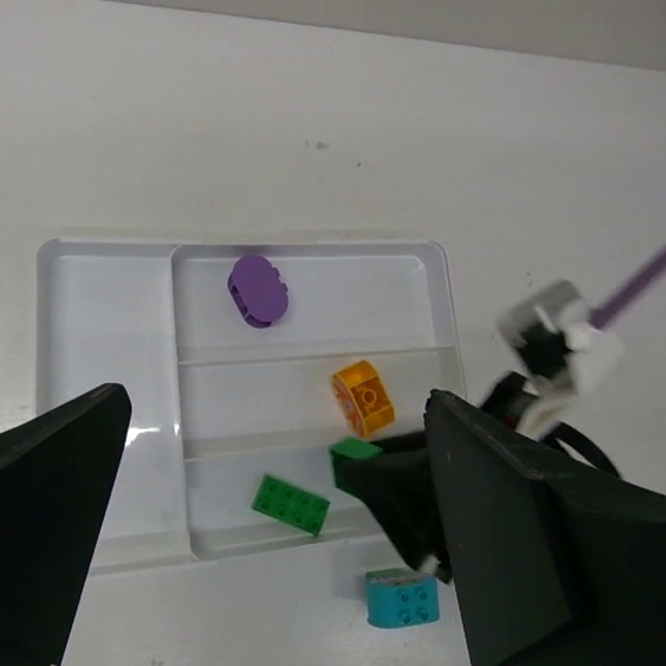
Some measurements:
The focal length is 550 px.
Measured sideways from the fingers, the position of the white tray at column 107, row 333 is 0.159 m left.
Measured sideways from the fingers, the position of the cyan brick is 0.095 m right.
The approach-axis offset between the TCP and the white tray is 0.222 m.
